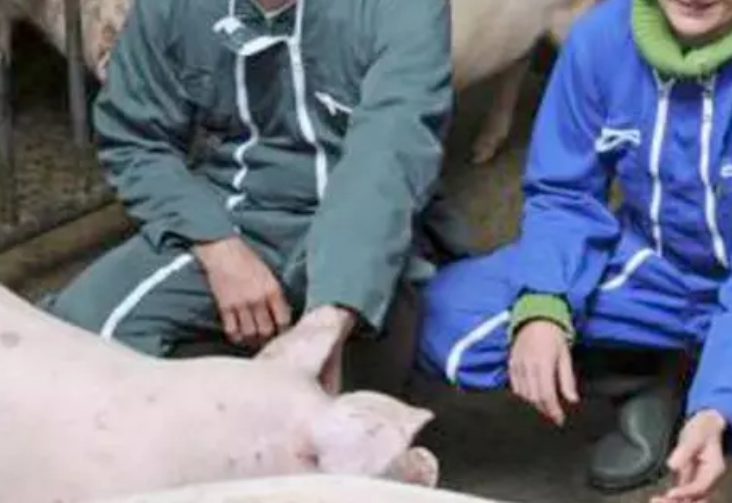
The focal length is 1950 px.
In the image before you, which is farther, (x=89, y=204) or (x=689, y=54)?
(x=89, y=204)

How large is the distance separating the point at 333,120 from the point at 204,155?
0.21 metres

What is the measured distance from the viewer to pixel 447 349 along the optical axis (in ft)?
8.83

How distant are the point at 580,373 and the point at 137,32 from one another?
2.60 ft

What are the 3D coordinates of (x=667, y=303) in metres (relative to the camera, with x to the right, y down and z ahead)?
(0.41, 0.07, 2.63)

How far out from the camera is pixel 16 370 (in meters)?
2.08

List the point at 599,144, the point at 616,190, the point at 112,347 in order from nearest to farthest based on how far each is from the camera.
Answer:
the point at 112,347
the point at 599,144
the point at 616,190

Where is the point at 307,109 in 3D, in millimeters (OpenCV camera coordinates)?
(-81, -199, 2725)

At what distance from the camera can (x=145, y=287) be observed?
8.77 ft

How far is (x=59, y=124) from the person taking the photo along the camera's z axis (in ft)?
13.5

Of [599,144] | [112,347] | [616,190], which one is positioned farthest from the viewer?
[616,190]

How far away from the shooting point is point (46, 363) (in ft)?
6.83

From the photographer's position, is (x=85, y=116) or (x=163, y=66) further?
(x=85, y=116)

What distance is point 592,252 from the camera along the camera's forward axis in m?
2.65

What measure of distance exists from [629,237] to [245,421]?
0.85 metres

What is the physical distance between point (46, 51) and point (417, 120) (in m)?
2.07

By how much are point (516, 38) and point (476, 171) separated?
0.97 ft

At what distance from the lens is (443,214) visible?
2942 mm

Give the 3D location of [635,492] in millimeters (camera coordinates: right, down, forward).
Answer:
(380, 340, 2740)

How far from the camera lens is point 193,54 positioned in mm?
2717

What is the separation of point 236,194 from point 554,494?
620 mm

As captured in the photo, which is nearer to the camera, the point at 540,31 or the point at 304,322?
the point at 304,322

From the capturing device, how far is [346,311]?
2360mm
